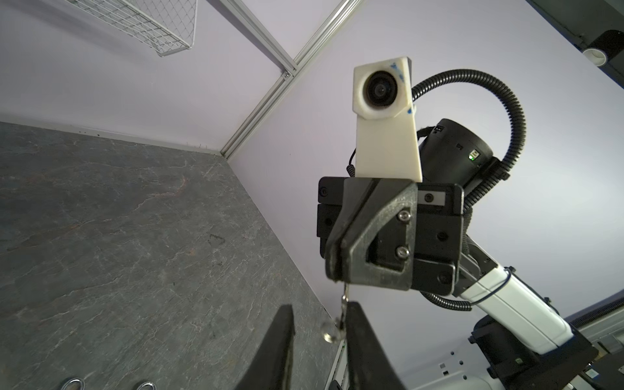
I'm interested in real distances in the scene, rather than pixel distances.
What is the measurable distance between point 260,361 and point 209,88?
69.3 centimetres

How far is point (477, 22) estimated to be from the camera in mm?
597

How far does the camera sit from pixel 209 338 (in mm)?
387

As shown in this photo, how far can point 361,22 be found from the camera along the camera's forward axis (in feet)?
2.26

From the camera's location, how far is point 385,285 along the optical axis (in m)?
0.10

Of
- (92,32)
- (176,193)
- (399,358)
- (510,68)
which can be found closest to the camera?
(92,32)

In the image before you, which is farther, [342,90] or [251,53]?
[342,90]

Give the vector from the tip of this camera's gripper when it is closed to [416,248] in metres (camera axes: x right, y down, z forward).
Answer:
(0.067, -0.016, 0.050)

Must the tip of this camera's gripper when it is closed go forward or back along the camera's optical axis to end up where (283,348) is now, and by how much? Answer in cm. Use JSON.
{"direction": "back", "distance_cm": 2.5}

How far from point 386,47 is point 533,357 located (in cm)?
73.4

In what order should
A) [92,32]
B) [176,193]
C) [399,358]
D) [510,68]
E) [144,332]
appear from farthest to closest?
[399,358] > [510,68] > [176,193] > [92,32] > [144,332]

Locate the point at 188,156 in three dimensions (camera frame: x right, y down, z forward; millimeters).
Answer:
(-384, -102, 661)

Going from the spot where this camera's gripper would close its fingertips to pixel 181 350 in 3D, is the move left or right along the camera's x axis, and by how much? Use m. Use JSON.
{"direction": "left", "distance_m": 0.212}

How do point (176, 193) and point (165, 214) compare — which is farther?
point (176, 193)

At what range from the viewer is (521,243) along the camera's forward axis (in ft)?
1.93

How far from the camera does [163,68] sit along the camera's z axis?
0.50 meters

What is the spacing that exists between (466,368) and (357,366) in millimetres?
427

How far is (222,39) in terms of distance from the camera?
0.53m

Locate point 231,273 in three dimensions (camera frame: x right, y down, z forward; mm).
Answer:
(-197, 178, 510)

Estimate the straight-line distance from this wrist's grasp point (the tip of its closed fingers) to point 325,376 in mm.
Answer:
569

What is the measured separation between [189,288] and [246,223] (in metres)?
0.27

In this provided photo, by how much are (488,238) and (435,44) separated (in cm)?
53.6

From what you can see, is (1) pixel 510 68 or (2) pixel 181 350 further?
(1) pixel 510 68

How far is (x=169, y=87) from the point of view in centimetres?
53.8

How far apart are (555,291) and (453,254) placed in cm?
72.0

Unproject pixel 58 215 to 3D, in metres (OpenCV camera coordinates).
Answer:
(-0.394, 0.034, 0.335)

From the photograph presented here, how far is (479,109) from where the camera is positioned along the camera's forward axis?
0.60 meters
